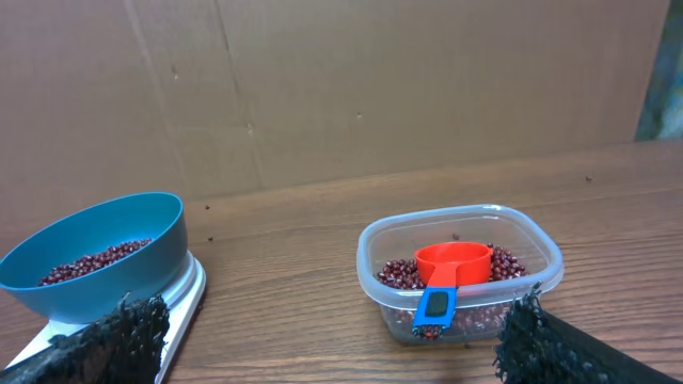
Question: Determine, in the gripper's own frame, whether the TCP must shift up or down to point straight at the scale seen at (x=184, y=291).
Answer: down

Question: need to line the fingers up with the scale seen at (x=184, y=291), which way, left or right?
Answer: left

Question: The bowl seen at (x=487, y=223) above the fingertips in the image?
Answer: yes

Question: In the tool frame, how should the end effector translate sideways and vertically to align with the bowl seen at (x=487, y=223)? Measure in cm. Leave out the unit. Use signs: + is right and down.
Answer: (14.3, 9.8)

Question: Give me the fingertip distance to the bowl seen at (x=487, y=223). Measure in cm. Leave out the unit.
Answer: 28.2

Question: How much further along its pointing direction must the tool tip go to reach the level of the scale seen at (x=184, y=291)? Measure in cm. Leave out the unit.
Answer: 21.0

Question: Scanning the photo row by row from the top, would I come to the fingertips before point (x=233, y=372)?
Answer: yes

